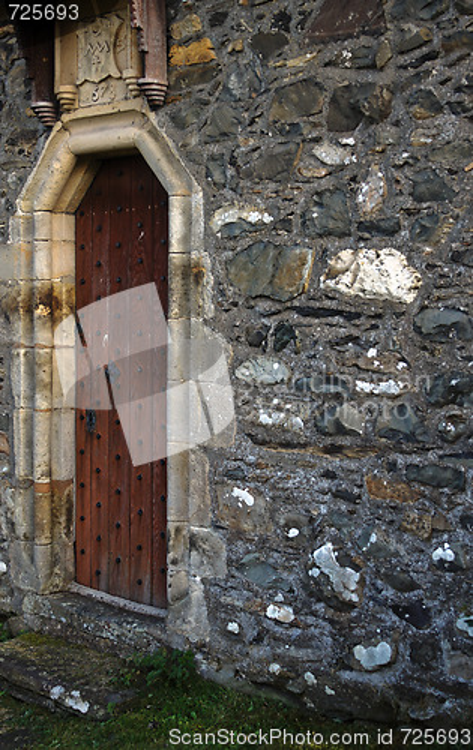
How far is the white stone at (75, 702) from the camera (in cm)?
369.5
